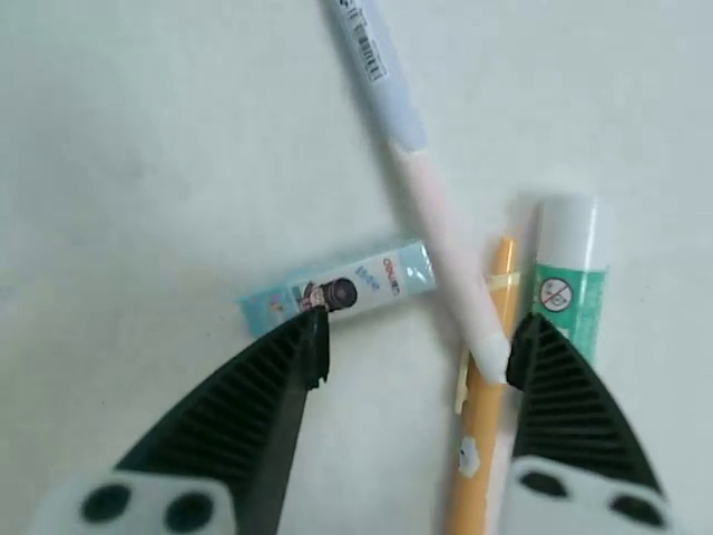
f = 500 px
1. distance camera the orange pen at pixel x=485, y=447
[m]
around 0.162 metres
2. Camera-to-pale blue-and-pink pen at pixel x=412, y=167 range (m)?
around 0.152 metres
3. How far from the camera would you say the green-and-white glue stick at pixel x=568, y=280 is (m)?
around 0.145 metres
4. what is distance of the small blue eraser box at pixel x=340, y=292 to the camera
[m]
around 0.156 metres
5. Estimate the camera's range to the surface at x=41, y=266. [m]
around 0.175 metres
